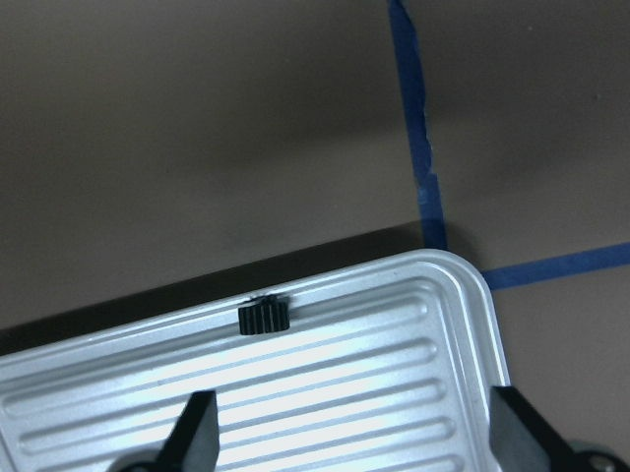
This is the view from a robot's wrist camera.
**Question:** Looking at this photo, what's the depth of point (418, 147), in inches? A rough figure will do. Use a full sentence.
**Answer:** From the lens, point (418, 147) is about 8 in away.

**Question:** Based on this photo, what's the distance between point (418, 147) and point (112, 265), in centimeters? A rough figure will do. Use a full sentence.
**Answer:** The actual distance between point (418, 147) and point (112, 265) is close to 15 cm.

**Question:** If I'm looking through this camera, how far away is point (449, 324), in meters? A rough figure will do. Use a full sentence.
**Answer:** From where the picture was taken, point (449, 324) is about 0.21 m away.

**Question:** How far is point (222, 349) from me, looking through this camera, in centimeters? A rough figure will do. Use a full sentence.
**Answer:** The z-distance from the camera to point (222, 349) is 21 cm.

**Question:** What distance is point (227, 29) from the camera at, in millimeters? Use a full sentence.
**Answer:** Seen from the camera, point (227, 29) lies at a depth of 192 mm.

